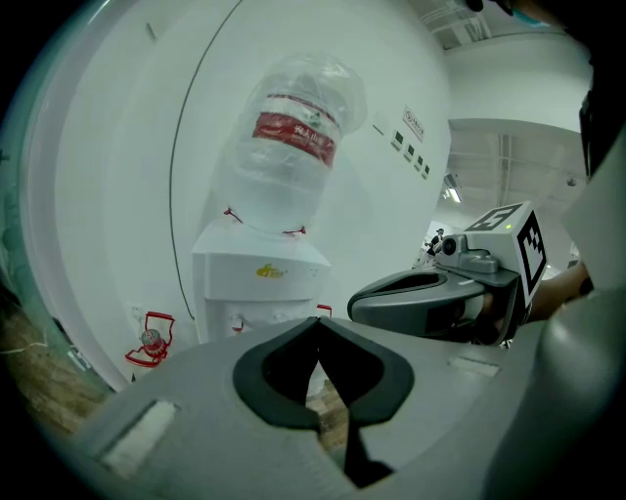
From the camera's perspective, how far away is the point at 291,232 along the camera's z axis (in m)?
0.386

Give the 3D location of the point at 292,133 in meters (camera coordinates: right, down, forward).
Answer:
(-0.044, -0.211, 0.232)

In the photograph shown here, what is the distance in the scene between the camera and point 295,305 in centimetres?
38.1

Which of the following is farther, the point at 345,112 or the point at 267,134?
the point at 345,112

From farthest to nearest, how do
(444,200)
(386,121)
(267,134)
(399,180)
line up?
(444,200) → (399,180) → (386,121) → (267,134)

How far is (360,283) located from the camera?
2.978ft

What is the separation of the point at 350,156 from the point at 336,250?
0.434 meters

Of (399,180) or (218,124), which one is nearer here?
(218,124)

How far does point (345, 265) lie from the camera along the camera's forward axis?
78.0 centimetres

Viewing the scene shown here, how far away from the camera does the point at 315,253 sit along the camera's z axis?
14.95 inches

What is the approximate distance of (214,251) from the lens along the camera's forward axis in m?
0.227

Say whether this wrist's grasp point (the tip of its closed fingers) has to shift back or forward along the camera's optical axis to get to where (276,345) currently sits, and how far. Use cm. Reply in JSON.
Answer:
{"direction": "back", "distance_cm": 4.7}

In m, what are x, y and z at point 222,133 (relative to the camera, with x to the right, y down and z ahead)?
(-0.283, -0.344, 0.334)

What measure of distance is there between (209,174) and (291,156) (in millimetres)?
308

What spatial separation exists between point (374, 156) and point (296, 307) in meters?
0.726

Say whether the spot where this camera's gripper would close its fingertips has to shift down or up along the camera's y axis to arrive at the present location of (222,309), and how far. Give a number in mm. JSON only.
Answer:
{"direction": "down", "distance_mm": 90}

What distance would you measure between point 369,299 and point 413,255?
1330 mm

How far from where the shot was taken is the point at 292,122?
22.4 cm

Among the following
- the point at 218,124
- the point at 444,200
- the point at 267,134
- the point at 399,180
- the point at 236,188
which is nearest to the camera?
the point at 267,134

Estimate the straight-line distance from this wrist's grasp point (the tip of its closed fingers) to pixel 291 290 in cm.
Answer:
22.6

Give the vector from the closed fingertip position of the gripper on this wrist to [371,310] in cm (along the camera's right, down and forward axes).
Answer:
(3.1, -0.8, -1.3)

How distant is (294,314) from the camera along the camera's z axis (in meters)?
0.394

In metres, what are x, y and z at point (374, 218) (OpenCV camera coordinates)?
(0.310, -0.156, 0.758)

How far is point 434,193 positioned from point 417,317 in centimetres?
141.0

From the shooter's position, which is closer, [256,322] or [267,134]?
[267,134]

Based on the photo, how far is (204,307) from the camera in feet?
0.806

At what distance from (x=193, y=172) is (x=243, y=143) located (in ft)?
0.804
